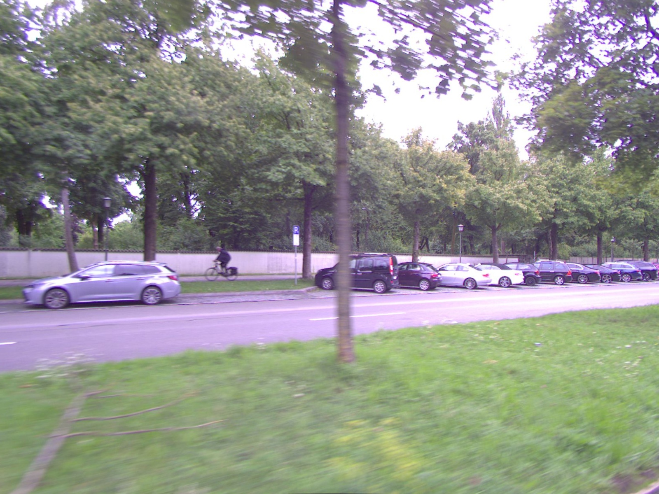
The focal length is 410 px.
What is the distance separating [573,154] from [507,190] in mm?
20535

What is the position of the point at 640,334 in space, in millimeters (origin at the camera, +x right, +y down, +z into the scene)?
(5094, 1388, 6547)

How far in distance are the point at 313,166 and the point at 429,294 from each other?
7.57 metres

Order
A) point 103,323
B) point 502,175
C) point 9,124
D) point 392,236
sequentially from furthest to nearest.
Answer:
point 392,236, point 502,175, point 9,124, point 103,323

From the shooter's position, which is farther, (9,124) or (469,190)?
(469,190)

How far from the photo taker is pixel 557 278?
89.6ft

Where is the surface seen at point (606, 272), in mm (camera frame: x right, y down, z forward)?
(21015, 1843, 30350)

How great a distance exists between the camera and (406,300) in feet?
46.3

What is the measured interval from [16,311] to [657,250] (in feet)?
306

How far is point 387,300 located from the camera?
14.2 metres

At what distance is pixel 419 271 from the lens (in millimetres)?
21401

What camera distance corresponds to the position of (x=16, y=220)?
41302 mm

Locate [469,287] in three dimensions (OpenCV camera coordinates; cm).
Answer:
(732, 203, 2108)

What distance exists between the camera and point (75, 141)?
13.9m

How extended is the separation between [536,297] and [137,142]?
49.6 ft

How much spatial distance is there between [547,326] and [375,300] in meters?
7.57

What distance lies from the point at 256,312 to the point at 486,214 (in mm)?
23763

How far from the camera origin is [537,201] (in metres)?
29.8

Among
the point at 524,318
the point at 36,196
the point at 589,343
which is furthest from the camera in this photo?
the point at 36,196

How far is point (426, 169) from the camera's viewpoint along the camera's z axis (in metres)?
26.1

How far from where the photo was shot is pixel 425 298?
1508cm

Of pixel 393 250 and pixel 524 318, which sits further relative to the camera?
pixel 393 250

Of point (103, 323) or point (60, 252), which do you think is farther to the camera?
point (60, 252)
